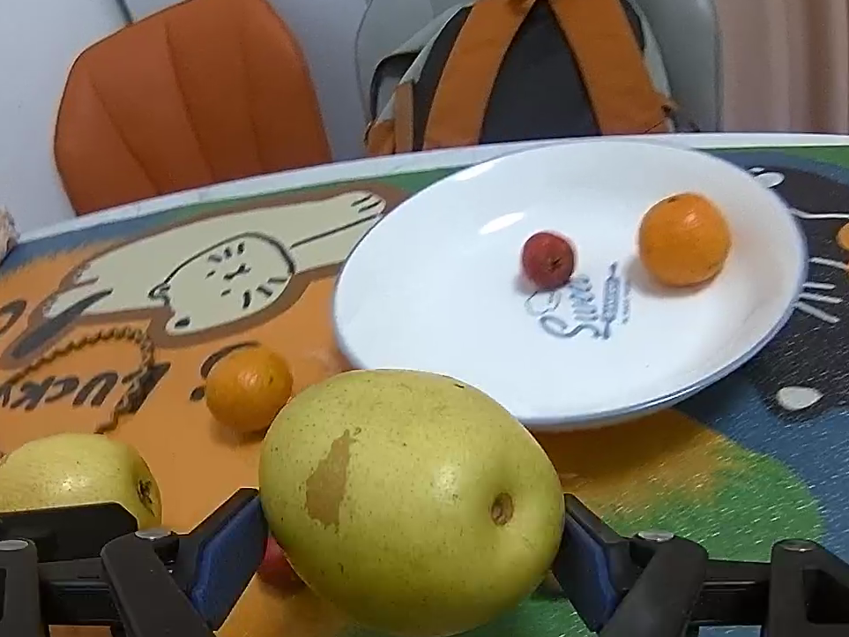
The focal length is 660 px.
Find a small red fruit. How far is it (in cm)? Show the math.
Location: (549, 257)
Edges: (547, 232), (547, 290)
Apparent span = 290 - 232 = 58 px
Physical span: about 2.8 cm
Distance from the camera = focal length * physical span / apparent span = 660 * 2.8 / 58 = 31.9 cm
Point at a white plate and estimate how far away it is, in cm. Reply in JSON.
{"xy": [435, 292], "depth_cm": 32.7}
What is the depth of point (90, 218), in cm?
66.0
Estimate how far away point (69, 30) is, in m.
1.015
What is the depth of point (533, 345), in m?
0.286
